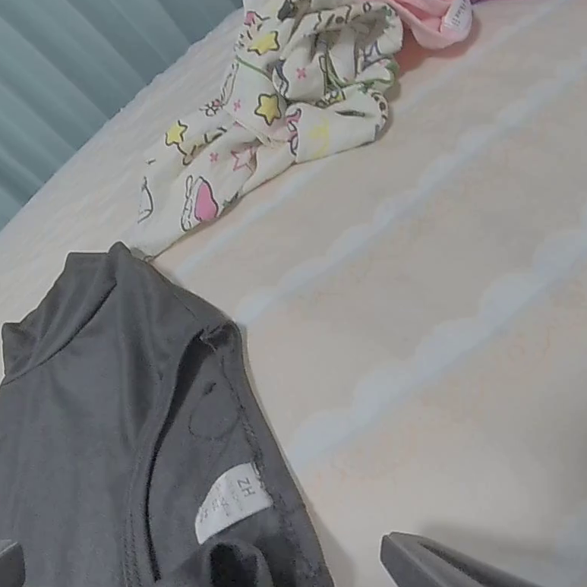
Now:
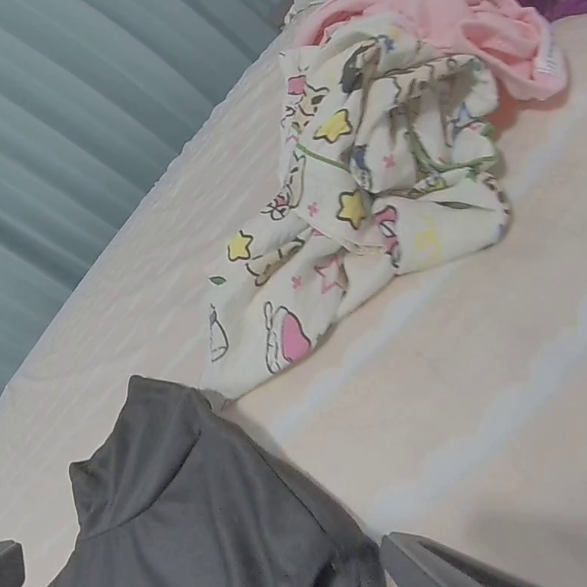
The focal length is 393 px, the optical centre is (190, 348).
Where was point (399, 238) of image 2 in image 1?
[299, 131]
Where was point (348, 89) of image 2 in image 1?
[282, 18]
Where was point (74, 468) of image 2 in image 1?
[7, 328]
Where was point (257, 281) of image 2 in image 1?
[184, 159]
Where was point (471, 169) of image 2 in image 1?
[364, 85]
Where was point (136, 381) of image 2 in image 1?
[73, 256]
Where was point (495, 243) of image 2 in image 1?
[372, 141]
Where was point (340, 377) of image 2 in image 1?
[236, 230]
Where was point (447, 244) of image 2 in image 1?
[334, 138]
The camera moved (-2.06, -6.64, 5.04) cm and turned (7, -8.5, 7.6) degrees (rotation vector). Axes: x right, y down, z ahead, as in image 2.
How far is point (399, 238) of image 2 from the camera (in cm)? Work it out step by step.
In image 1: (299, 131)
Lens distortion: too large to triangulate
Estimated depth ≈ 18.5 cm
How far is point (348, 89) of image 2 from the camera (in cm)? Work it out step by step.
In image 1: (282, 18)
Lens distortion: too large to triangulate
Estimated depth ≈ 19.3 cm
